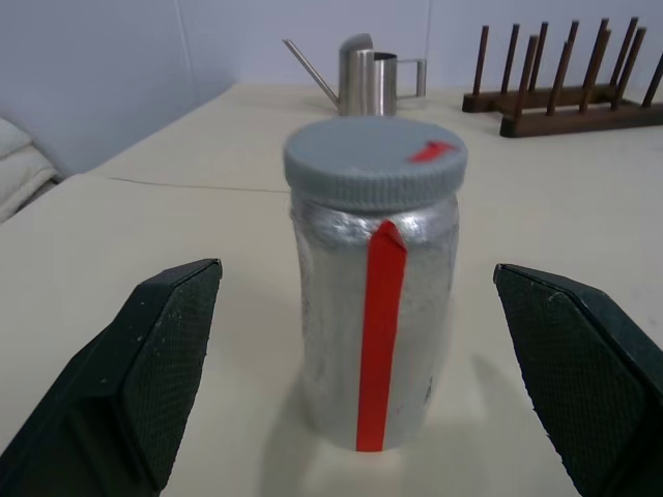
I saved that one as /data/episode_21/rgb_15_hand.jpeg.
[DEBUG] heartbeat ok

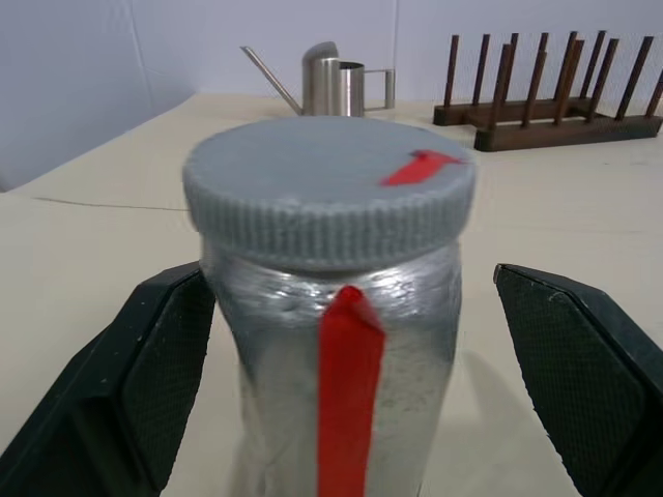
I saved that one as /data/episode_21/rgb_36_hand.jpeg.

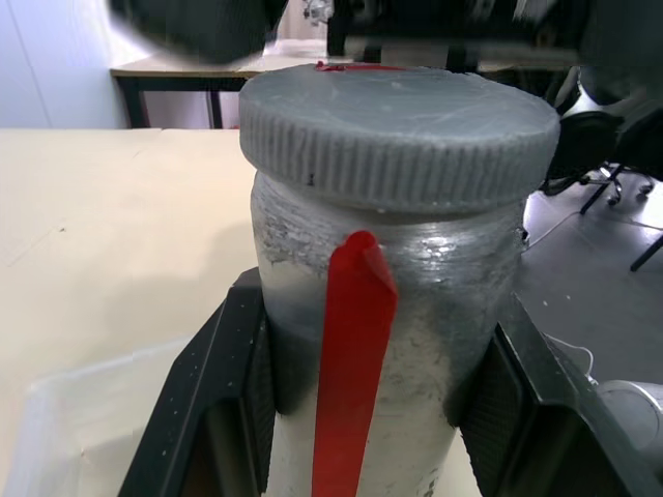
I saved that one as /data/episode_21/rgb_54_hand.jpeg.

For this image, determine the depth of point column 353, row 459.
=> Roughly 7 centimetres.
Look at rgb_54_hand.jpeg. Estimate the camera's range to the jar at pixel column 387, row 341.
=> Roughly 6 centimetres.
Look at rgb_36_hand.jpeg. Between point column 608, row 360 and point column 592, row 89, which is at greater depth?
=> Point column 592, row 89.
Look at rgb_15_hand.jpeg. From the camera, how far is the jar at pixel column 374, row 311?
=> Roughly 10 centimetres.
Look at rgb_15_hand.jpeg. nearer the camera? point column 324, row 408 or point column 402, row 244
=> Point column 402, row 244.
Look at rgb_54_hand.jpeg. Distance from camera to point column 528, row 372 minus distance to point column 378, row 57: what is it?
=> Roughly -5 centimetres.
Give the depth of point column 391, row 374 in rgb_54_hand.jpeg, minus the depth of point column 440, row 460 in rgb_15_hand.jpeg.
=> -8 centimetres.
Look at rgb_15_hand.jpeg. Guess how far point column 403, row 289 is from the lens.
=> Roughly 10 centimetres.
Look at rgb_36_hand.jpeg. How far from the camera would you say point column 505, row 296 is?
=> Roughly 10 centimetres.
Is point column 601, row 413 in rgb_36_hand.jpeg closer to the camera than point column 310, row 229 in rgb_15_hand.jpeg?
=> Yes.
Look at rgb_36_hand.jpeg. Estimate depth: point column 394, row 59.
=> Roughly 61 centimetres.
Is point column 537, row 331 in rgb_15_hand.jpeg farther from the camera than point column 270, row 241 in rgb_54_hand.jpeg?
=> Yes.
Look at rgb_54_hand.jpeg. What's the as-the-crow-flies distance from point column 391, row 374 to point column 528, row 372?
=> Roughly 2 centimetres.
